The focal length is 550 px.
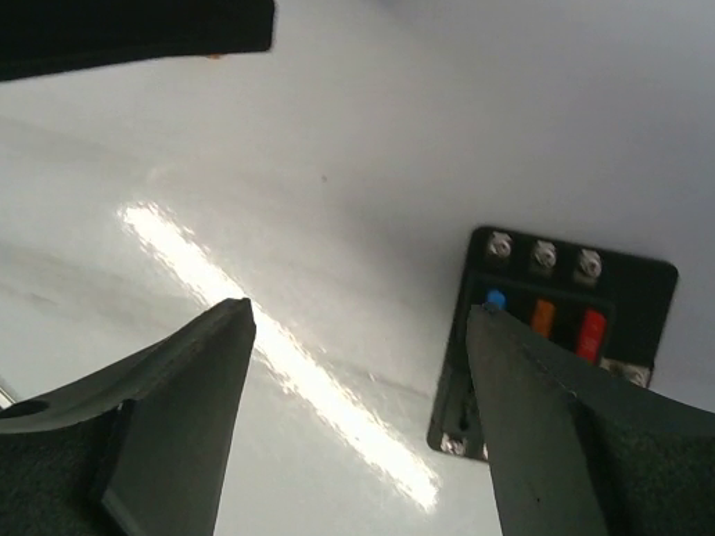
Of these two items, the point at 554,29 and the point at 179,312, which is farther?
the point at 179,312

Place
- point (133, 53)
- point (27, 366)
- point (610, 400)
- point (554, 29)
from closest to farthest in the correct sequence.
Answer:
point (610, 400) < point (133, 53) < point (554, 29) < point (27, 366)

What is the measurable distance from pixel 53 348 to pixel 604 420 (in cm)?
22.2

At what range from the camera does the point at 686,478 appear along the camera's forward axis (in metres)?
0.052

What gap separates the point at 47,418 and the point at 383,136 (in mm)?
145

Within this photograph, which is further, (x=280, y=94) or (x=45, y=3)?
(x=280, y=94)

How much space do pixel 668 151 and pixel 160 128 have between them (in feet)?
0.588

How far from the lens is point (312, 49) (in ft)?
0.617

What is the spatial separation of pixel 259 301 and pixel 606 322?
12.1cm

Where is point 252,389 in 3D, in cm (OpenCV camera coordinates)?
(-4.1, 4.7, 21.4)

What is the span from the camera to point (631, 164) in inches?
6.98

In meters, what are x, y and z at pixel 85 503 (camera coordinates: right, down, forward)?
(-0.032, 0.027, 0.064)

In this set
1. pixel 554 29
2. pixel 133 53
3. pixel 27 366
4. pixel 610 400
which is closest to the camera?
pixel 610 400

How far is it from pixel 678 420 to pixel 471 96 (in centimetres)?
13.8

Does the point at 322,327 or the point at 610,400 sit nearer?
the point at 610,400

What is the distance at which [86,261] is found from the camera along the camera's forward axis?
0.217m

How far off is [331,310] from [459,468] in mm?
76

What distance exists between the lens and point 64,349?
22.5 cm

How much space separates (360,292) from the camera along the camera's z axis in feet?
0.657

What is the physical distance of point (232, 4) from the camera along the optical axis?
0.119 meters

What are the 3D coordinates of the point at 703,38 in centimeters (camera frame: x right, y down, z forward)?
(11.1, -7.4, 16.7)

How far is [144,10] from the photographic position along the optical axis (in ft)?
0.347

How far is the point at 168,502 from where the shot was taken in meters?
0.092
